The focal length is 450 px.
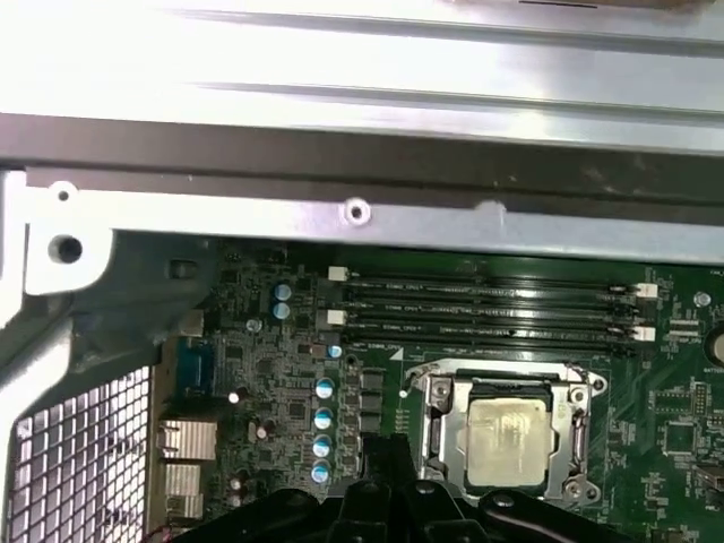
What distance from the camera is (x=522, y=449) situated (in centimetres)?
21.8

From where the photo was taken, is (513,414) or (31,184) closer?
(31,184)

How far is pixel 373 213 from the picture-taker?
0.076 m

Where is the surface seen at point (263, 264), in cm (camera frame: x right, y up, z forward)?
(-4.8, 0.6, 22.4)

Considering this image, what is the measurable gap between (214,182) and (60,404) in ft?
0.318

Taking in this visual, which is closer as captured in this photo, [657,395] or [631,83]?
[657,395]

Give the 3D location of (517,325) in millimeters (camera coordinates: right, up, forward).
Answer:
(79, -25, 225)

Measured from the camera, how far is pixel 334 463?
224 mm

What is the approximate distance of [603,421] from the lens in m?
0.228

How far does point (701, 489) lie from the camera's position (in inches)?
9.02

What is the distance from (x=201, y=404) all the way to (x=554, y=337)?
176 mm

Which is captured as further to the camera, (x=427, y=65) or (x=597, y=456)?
(x=427, y=65)

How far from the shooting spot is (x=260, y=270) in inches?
8.81

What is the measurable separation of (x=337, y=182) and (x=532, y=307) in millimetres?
177

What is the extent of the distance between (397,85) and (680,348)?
0.204 metres

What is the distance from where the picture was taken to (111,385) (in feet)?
0.514

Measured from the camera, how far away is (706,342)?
0.228 m
